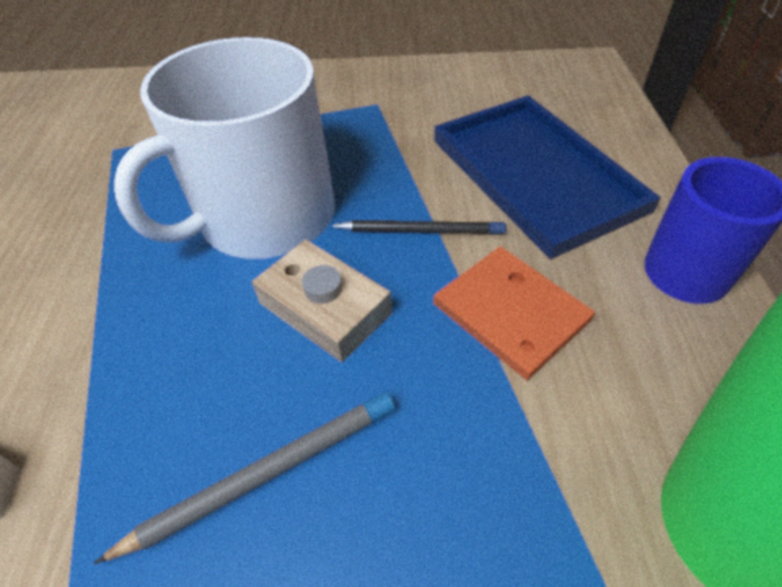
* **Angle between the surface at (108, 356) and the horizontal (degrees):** 0 deg
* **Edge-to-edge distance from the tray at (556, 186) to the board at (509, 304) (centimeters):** 2 cm
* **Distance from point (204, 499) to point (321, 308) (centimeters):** 10 cm
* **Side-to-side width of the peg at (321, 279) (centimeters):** 2 cm
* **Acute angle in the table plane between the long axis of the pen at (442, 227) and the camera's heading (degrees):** 84 deg
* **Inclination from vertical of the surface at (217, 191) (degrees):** 0 deg
